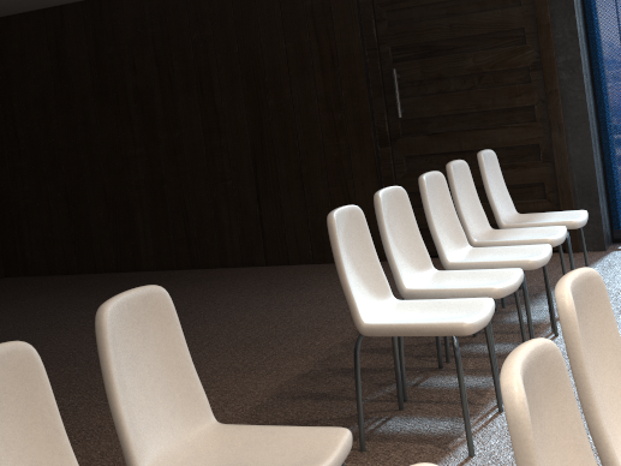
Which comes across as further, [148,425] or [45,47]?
[45,47]

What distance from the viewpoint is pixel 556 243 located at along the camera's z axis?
5658 mm

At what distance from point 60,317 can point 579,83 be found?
4.05 m

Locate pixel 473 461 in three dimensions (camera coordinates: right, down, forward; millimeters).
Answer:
(567, 798, 3931)

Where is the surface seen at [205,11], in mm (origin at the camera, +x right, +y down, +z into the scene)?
(-866, -1848, 8629)

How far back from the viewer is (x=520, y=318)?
4964 mm

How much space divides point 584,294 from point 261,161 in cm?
632

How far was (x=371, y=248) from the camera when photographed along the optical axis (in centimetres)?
445

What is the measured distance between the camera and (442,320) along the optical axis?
4045 mm

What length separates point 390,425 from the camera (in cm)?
442

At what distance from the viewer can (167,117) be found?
8.94m

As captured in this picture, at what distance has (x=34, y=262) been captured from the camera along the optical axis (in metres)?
9.77

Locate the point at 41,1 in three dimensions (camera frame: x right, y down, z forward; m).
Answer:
(-2.31, -1.98, 8.75)

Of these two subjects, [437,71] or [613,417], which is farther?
[437,71]

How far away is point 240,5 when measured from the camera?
8.50 m

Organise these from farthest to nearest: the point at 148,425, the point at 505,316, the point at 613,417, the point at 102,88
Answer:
the point at 102,88
the point at 505,316
the point at 148,425
the point at 613,417

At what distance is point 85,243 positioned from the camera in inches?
374

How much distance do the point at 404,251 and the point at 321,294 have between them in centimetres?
244

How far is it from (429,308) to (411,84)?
4066mm

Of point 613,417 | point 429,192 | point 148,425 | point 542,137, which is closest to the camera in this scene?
point 613,417

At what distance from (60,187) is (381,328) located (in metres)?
6.05

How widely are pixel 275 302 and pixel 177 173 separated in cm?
220

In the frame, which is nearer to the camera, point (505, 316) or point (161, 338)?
point (161, 338)
